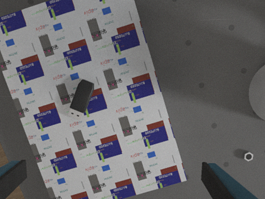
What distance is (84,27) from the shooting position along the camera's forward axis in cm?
20.3

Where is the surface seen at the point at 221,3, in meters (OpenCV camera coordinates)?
(0.096, -0.104, 0.212)

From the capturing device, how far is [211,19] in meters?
0.214

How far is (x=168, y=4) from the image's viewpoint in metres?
0.214

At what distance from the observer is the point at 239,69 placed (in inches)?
8.64

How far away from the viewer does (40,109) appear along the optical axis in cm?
21.4

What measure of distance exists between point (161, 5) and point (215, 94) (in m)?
0.115

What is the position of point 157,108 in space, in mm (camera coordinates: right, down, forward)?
(27, 10, 210)

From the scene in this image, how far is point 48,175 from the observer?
0.222 m

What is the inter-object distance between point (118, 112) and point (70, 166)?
8.0 centimetres

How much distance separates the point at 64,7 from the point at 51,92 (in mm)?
87

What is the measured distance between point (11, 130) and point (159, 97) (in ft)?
0.582

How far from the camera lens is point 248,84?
0.221 metres

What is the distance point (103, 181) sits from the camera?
0.726 ft
